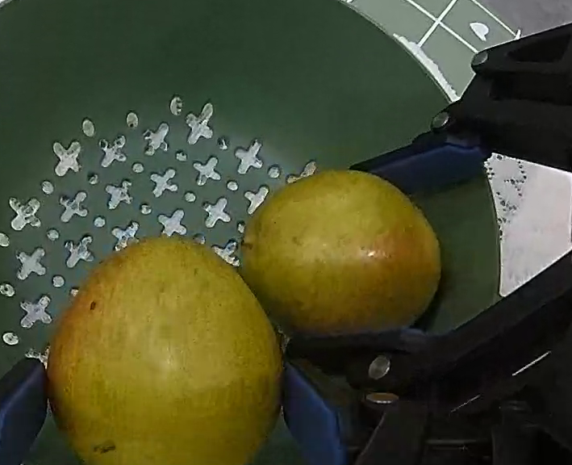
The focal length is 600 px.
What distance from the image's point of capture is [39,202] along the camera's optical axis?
0.777 ft

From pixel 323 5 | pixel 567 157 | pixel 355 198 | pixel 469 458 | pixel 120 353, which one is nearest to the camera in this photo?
pixel 469 458

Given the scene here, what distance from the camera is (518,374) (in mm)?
128

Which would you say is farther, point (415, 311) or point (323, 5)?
point (323, 5)

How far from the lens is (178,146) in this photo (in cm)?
26.9

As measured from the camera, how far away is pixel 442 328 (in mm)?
200

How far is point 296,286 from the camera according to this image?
18.7 centimetres

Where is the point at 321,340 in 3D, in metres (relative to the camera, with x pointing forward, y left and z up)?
(0.186, -0.012, -0.033)

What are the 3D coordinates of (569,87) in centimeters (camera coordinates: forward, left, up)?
(16.1, -8.6, 4.1)

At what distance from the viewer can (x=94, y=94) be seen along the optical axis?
242 millimetres

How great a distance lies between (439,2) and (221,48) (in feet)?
0.648

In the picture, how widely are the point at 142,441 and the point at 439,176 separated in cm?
13.4

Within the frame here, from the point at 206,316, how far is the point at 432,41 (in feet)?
0.921

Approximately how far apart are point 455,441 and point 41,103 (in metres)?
0.198

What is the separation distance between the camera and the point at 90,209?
0.246m

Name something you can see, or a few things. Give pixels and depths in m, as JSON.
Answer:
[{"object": "green colander", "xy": [87, 28], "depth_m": 0.213}]

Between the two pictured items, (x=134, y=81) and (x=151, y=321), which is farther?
(x=134, y=81)

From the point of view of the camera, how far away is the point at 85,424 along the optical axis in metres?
0.128
